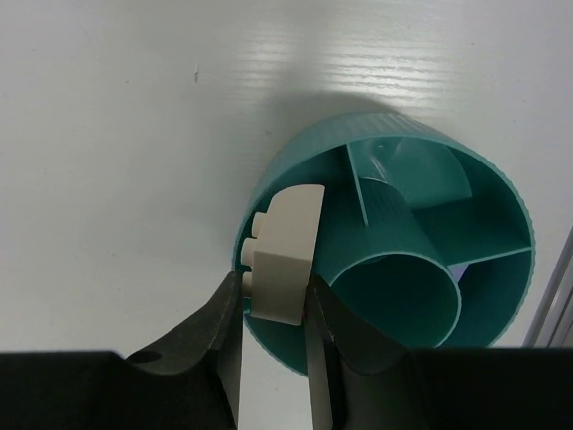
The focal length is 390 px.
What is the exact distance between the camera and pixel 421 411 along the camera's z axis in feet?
0.12

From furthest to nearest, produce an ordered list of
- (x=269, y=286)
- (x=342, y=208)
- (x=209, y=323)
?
(x=342, y=208), (x=269, y=286), (x=209, y=323)

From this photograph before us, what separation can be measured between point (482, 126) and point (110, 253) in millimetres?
284

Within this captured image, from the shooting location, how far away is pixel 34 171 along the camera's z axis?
10.99 inches

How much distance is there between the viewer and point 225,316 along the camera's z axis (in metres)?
0.10

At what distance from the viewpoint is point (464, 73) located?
9.60 inches

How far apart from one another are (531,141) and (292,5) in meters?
0.18

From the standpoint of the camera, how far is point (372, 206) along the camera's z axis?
20.1 centimetres

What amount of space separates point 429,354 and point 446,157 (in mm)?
219

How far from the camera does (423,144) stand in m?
0.23

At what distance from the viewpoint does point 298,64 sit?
0.24 meters

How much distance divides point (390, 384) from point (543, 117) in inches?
10.67

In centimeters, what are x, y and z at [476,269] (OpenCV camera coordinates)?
(11.1, 3.2, 22.8)

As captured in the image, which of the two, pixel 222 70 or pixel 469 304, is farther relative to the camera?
pixel 222 70

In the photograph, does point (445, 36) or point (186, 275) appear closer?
point (445, 36)

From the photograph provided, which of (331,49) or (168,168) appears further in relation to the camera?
(168,168)

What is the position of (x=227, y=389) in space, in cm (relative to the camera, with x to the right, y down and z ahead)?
(-1.3, 3.8, 8.4)

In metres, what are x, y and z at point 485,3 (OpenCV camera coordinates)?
(0.116, -0.123, 0.229)

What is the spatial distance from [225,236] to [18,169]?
0.16m

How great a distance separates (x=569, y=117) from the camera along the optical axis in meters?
0.25

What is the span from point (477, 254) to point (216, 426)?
161 mm

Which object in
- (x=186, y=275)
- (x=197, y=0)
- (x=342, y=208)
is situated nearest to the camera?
(x=342, y=208)

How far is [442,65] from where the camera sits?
0.795 feet
